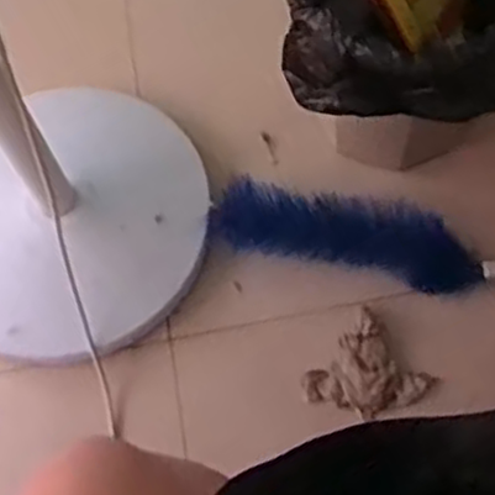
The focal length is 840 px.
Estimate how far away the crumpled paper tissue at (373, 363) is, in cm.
93.7
